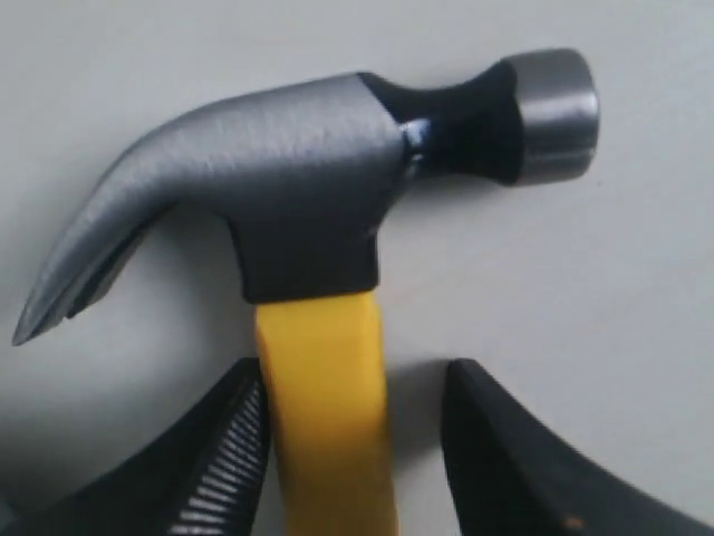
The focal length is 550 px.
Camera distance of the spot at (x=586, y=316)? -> Roughly 12.5cm from the viewpoint.
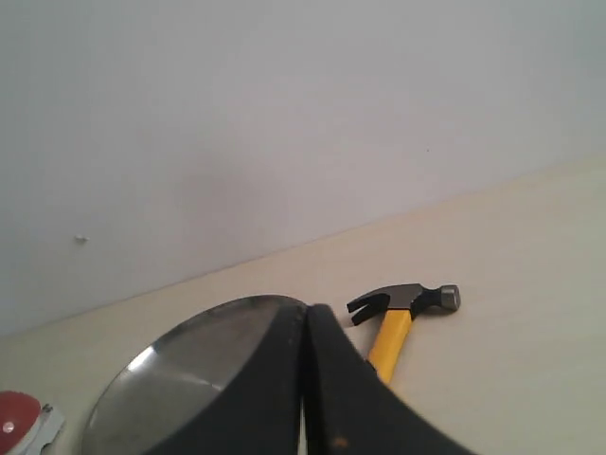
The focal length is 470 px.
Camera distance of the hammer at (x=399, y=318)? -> Roughly 44.8cm from the viewpoint.
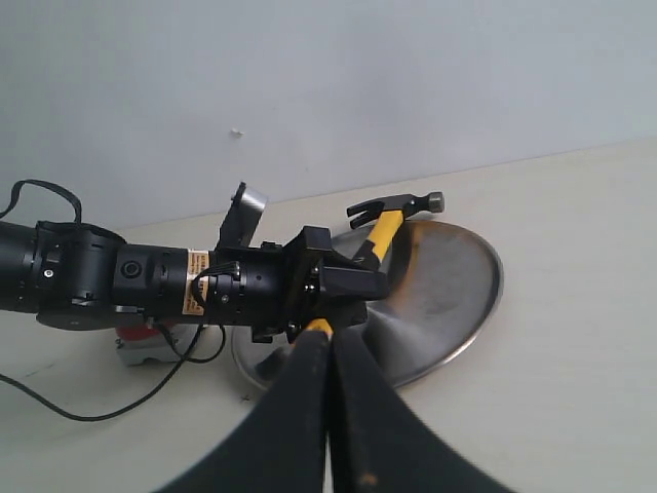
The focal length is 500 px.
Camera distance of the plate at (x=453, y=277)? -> Roughly 48.3cm from the viewpoint.
